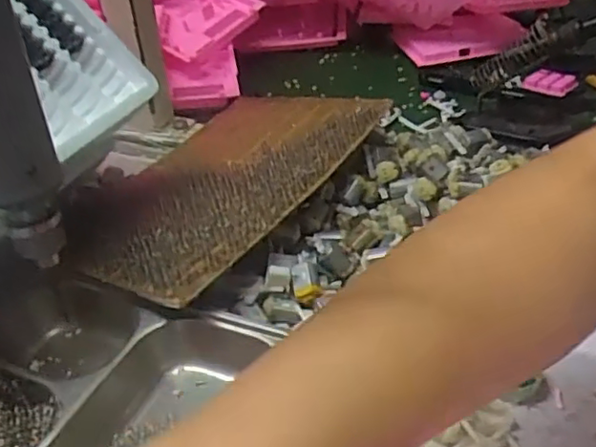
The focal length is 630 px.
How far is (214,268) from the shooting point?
0.417m

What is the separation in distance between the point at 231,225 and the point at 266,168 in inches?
3.48

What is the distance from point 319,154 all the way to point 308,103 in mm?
107

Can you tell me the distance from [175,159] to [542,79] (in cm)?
42.4

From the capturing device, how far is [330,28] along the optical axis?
837 mm

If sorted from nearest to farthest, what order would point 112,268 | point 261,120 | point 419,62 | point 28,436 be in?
1. point 28,436
2. point 112,268
3. point 261,120
4. point 419,62

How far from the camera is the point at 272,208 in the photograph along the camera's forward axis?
467 mm

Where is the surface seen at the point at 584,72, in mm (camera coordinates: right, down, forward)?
(340, -180, 744)

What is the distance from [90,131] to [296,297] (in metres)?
0.184

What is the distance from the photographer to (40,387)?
38.1 centimetres

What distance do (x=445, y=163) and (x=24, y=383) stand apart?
36.9 centimetres

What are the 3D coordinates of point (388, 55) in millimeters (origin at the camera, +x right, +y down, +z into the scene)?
(119, -220, 823)

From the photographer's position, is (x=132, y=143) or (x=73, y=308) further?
(x=132, y=143)

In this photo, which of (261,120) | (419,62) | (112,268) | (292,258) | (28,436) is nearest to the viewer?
(28,436)

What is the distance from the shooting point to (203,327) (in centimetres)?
40.9

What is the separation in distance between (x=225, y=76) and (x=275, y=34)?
0.552 ft

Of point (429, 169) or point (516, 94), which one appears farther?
point (516, 94)

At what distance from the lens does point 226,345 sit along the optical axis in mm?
405

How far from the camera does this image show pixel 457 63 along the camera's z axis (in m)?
0.782

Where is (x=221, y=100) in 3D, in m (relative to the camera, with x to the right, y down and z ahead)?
(-0.087, -0.140, 0.712)

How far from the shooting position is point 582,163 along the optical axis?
10.18 inches

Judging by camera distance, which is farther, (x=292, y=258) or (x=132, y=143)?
(x=132, y=143)

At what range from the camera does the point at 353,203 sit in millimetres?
534
